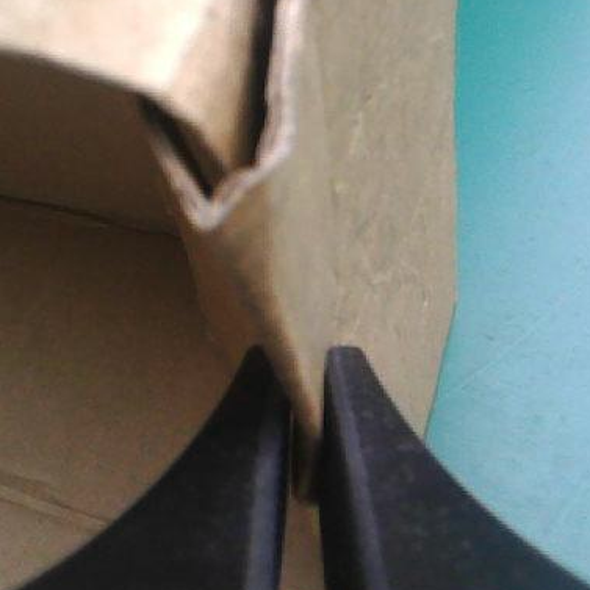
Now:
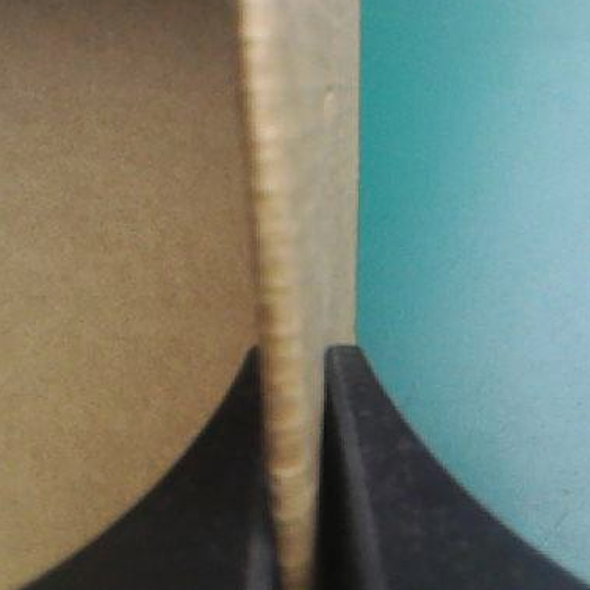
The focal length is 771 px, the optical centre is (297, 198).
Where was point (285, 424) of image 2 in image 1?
moved
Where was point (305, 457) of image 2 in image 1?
moved
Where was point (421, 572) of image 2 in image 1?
on the gripper
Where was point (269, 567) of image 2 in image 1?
on the gripper
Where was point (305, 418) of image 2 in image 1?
moved
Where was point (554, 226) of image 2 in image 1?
[555, 38]
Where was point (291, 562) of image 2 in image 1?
moved
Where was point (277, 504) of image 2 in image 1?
on the gripper
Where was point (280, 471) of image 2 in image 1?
moved
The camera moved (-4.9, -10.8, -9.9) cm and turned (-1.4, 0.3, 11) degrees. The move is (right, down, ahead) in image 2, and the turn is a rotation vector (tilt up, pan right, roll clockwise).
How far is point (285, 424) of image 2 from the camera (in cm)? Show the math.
In image 1: it moved, so can't triangulate
Depth ≈ 8.5 cm
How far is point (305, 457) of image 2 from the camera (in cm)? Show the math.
In image 1: it moved, so can't triangulate
Depth ≈ 8.7 cm
